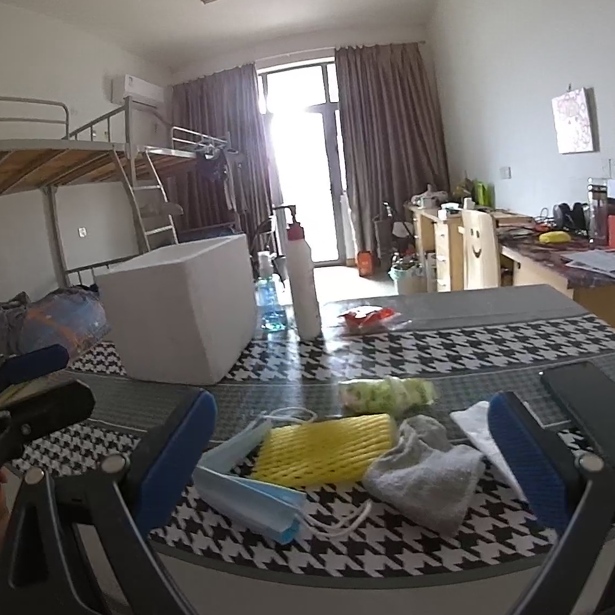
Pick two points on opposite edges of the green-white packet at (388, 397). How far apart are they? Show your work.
Actual size: about 9.7 cm
Edge pixels: (340, 397), (437, 397)
Size in the image = 437 - 340 = 97 px
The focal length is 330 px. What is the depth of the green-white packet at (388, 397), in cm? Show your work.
Distance from the camera = focal length * actual size / size in the image = 330 * 9.7 / 97 = 33.0 cm
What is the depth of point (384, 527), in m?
0.19
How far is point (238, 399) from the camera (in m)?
0.36
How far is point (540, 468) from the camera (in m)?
0.07
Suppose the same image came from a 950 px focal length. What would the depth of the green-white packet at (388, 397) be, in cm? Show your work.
Distance from the camera = focal length * actual size / size in the image = 950 * 9.7 / 97 = 95.0 cm
